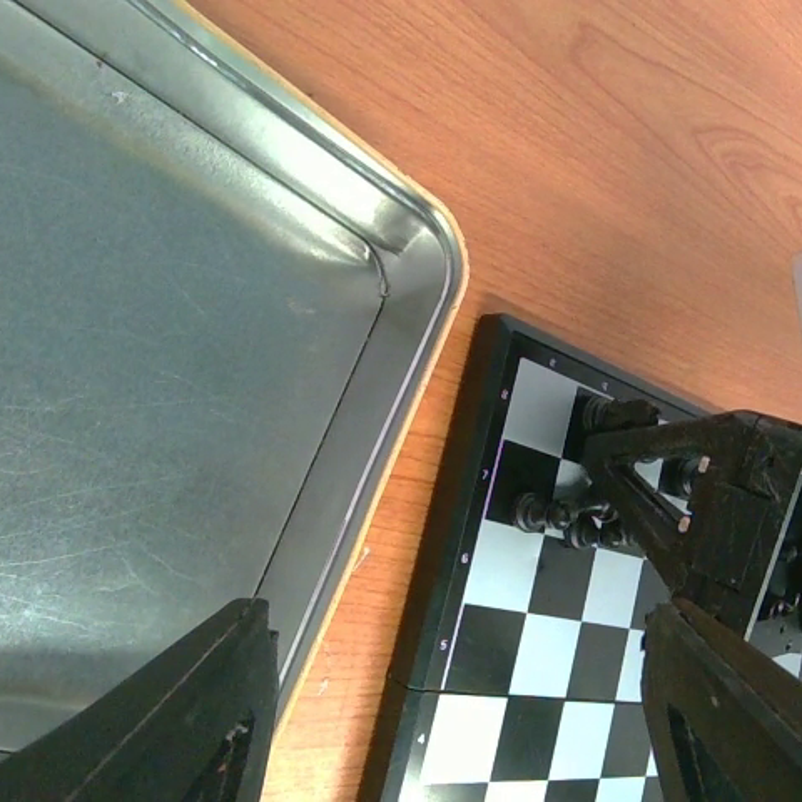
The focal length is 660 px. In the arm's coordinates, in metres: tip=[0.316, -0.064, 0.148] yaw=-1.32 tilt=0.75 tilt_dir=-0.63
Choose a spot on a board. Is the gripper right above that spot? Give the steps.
Board: at (515, 705)
Going straight down, the gripper lands at: (213, 522)
Gap right in the picture ≈ 0.112 m
Gap up in the picture ≈ -0.080 m
Picture right, in the arm's axes = (cos(yaw), sin(yaw)) = (cos(-1.32), sin(-1.32)) = (0.248, -0.969)
Picture up, in the arm's axes = (-sin(yaw), cos(yaw)) = (0.969, 0.248)
Move = gap right · picture right + gap up · picture up = 0.112 · (0.248, -0.969) + (-0.080) · (0.969, 0.248) = (-0.050, -0.128) m
Target = tip + move = (0.316, -0.064) + (-0.050, -0.128) = (0.266, -0.192) m
Length of the move = √((-0.050)² + (-0.128)²) = 0.137 m
Lined up (within 0.02 m)? 0.137 ≥ 0.02, so no
